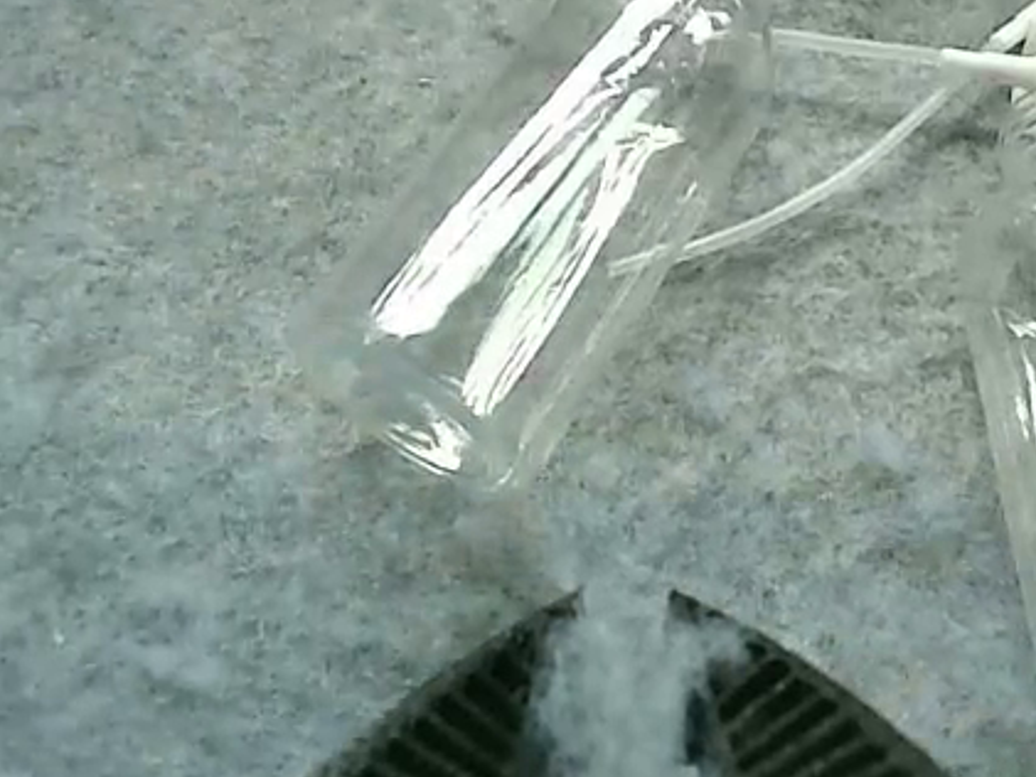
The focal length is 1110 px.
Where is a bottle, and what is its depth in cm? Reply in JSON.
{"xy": [490, 296], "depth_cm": 15.8}
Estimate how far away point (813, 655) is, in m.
0.173
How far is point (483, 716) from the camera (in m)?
0.113
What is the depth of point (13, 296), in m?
0.195
